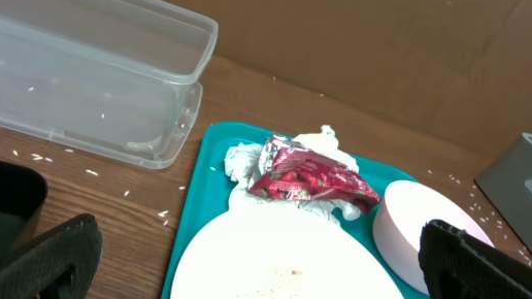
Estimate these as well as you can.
**Question:** Looking at the image, does the teal tray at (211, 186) sit to the right of the end effector? Write 1 for yes and 0 for no.
**Answer:** 0

**Question:** Along the approach direction, how far must the gripper still advance to reach the smooth off-white bowl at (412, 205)? Reply in plain English.
**Answer:** The gripper's remaining advance to be level with the smooth off-white bowl is 7.5 inches.

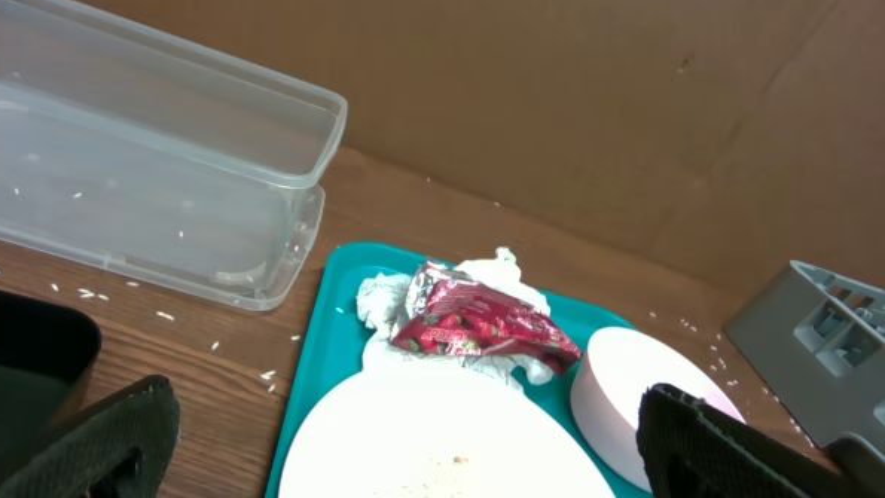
**Question:** Looking at the image, does the smooth off-white bowl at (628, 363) sit to the right of the end effector? Write 1 for yes and 0 for no.
**Answer:** 1

**Question:** Along the approach direction, how far must the gripper still advance to reach the teal tray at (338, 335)? Reply in plain English.
**Answer:** The gripper's remaining advance to be level with the teal tray is 7.7 inches.

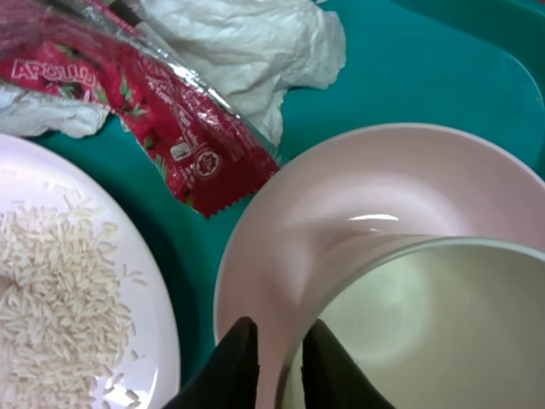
**Question:** Looking at the image, does the smooth off-white bowl at (475, 327) sit to the right of the end effector? Write 1 for yes and 0 for no.
**Answer:** 1

**Question:** Along the approach direction, how far must the gripper still advance to reach the smooth off-white bowl at (475, 327)? Reply in plain English.
**Answer:** The gripper's remaining advance to be level with the smooth off-white bowl at (475, 327) is 0.6 inches.

